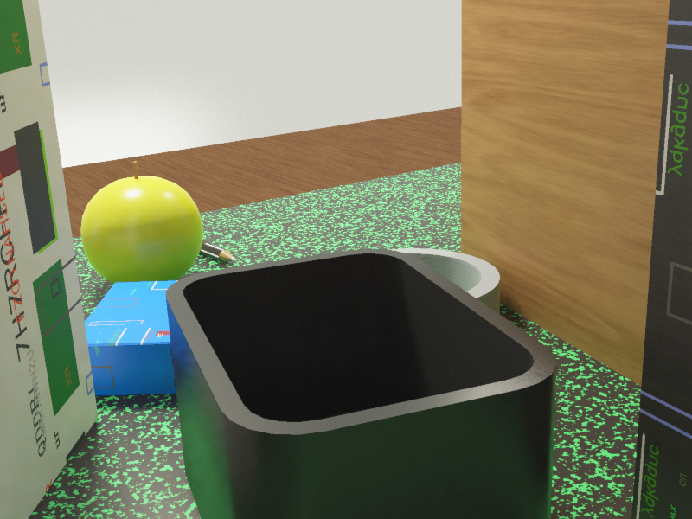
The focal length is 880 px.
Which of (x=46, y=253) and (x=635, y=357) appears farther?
(x=635, y=357)

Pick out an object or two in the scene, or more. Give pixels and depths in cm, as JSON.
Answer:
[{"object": "bin", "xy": [349, 362], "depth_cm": 36.4}]

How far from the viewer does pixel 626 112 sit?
0.37 metres

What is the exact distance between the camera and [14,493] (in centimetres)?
30.0

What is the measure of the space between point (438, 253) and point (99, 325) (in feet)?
0.63

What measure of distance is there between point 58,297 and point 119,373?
0.222 ft

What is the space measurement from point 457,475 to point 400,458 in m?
0.02

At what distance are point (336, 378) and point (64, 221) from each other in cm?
12.6

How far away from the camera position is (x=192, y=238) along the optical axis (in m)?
0.52

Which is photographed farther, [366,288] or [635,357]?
[635,357]

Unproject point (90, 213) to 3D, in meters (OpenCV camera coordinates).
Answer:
(-0.148, -0.027, 0.510)

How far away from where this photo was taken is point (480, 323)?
0.936 ft

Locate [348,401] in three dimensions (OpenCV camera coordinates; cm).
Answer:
(0.1, 6.0, 36.9)

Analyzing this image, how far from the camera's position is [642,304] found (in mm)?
380

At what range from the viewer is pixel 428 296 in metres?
0.32

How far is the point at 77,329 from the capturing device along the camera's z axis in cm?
35.9

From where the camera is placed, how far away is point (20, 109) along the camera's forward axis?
31.0 centimetres

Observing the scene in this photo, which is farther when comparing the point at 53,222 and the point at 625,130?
the point at 625,130
